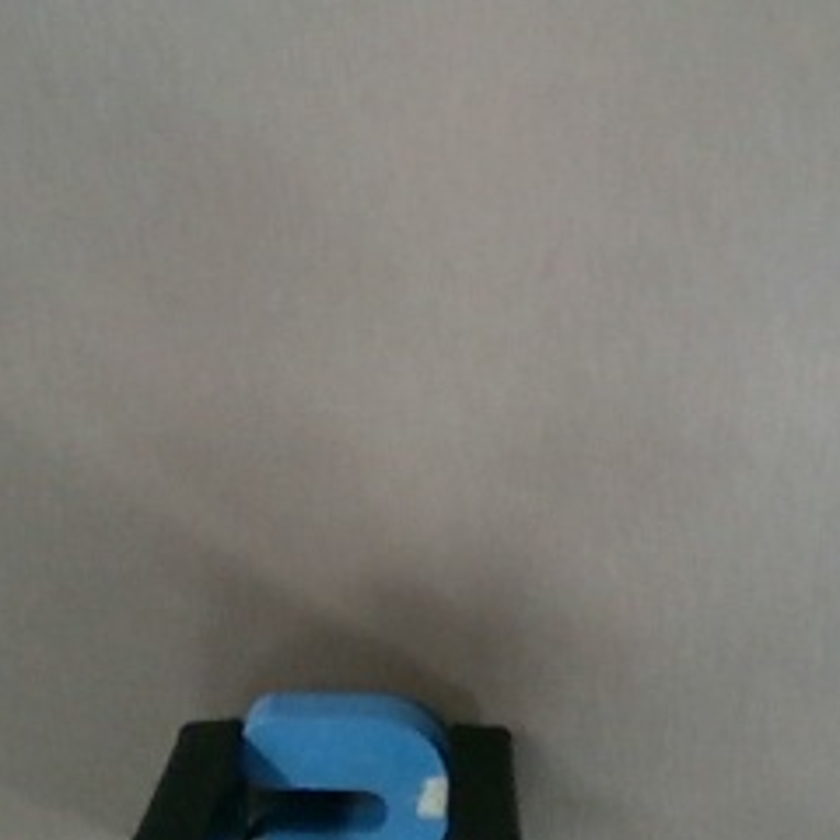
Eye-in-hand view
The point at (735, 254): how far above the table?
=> It's 0.0 inches up.
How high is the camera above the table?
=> It's 6.0 inches up.
